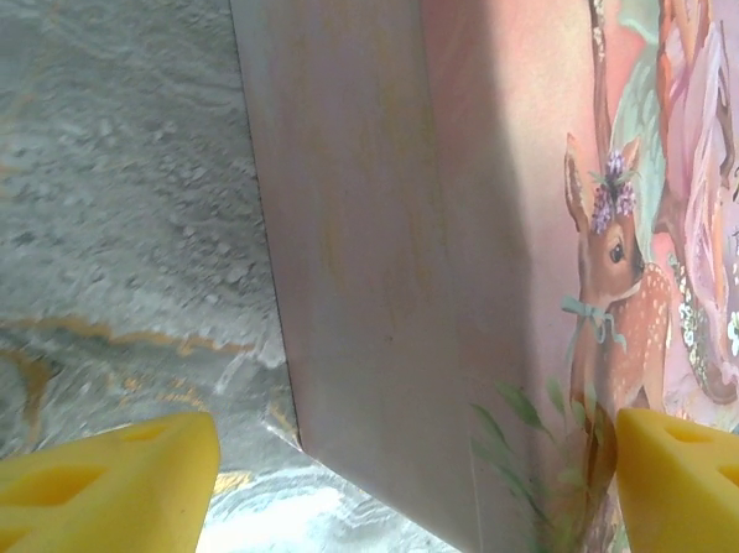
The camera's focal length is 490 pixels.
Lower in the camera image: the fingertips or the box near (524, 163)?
The fingertips.
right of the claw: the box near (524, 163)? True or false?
True.
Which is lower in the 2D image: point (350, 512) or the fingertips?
Point (350, 512).
